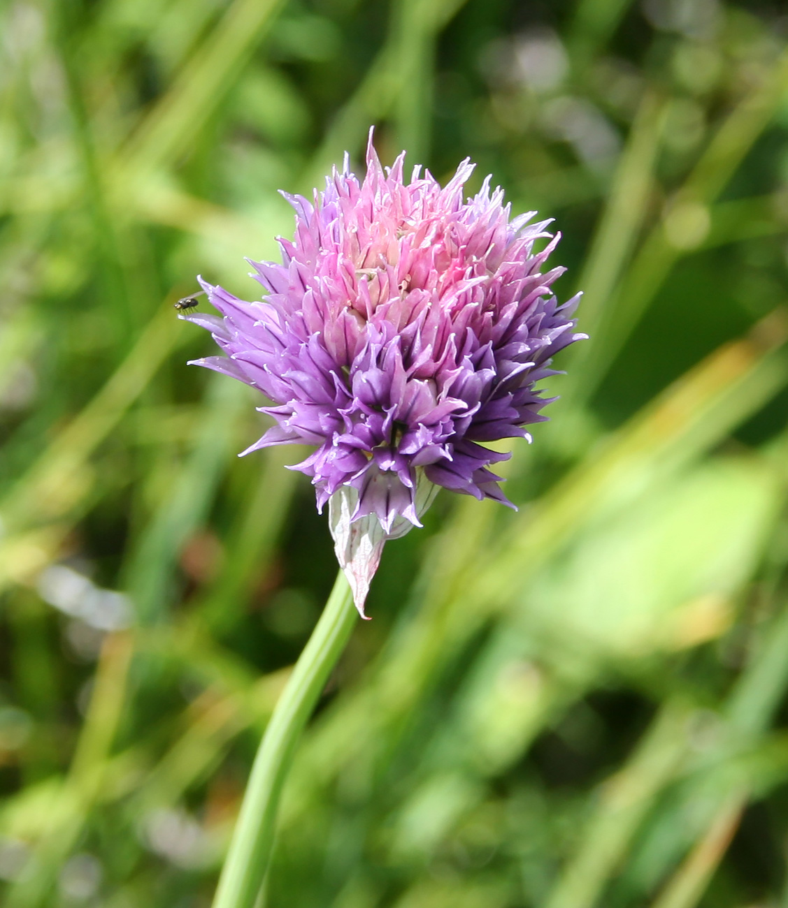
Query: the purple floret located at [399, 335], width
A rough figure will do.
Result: roughly 3 centimeters
